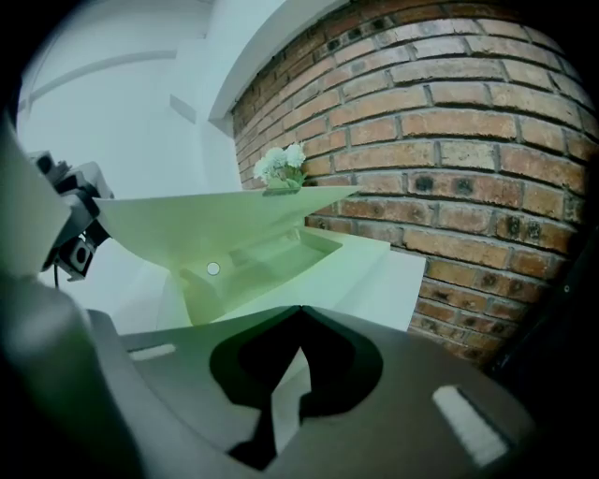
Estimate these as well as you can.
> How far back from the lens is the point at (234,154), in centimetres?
74.6 centimetres
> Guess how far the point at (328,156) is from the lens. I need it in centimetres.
34.6 centimetres
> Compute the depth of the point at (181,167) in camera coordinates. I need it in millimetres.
640 millimetres
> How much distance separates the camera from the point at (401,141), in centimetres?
21.3 centimetres
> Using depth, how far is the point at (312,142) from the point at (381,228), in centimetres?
30.6 centimetres
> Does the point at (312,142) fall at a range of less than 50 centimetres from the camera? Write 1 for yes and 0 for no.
1
